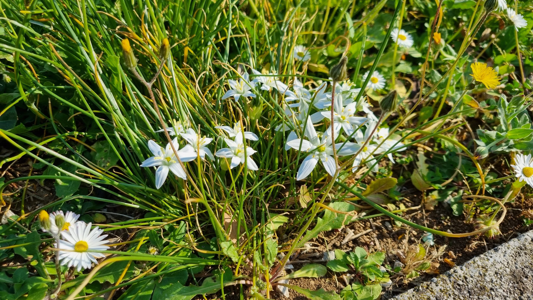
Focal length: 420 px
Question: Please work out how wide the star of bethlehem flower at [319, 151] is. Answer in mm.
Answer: 34 mm

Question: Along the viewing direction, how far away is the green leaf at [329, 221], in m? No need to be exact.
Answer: 0.22 m

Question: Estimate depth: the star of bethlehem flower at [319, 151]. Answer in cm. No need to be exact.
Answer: 21 cm

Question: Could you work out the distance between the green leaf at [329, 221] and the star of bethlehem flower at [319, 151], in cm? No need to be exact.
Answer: 4 cm

